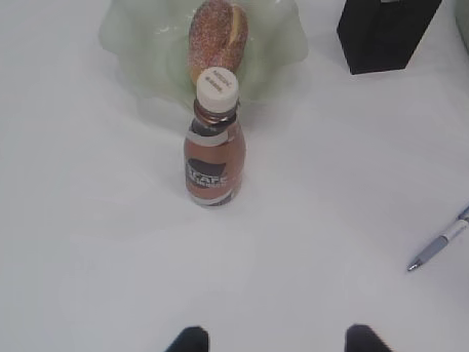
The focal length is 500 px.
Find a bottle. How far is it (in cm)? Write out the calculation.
Location: (216, 148)
Edge pixels: (187, 136), (242, 136)
Apparent size = 242 - 187 = 55 px
True size: about 4.8 cm
Depth = focal length * true size / apparent size = 500 * 4.8 / 55 = 43.6 cm
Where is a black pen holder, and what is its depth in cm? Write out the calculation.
Location: (380, 31)
Edge pixels: (339, 36), (421, 36)
Apparent size = 421 - 339 = 82 px
True size: about 9.9 cm
Depth = focal length * true size / apparent size = 500 * 9.9 / 82 = 60.4 cm
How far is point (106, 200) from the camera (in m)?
0.51
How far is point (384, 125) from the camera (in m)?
0.59
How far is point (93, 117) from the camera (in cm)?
54.6
